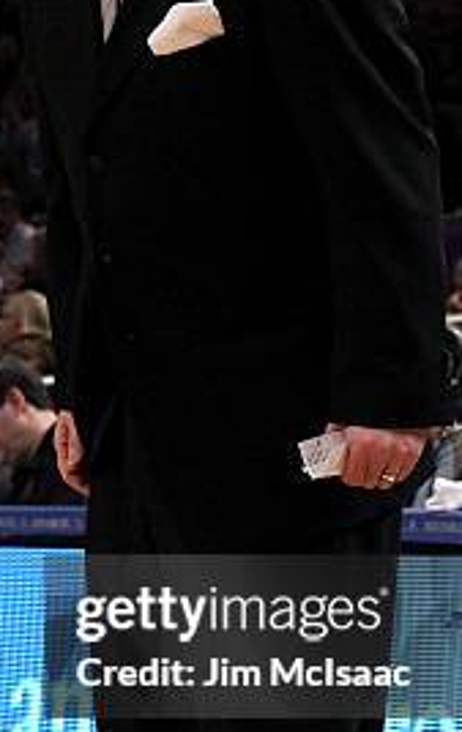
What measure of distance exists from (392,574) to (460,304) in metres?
8.32

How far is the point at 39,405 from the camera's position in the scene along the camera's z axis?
1029 centimetres

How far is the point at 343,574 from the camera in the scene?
415 centimetres

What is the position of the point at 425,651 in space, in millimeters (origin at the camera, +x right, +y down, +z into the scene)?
(436, 642, 7166)

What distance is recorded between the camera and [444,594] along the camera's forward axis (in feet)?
23.6

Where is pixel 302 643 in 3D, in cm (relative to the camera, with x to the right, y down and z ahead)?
(9, 37, 421)

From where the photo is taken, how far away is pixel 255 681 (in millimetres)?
4201

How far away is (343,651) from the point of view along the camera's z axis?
13.7ft

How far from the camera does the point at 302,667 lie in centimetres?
421

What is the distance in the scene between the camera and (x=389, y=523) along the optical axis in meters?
4.20

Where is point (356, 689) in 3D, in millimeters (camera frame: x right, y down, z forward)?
(165, 425, 4179)

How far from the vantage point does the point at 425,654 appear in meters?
7.17

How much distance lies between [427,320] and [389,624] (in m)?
0.45

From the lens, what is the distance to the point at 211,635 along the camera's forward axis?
4204 mm

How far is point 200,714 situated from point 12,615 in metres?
3.99
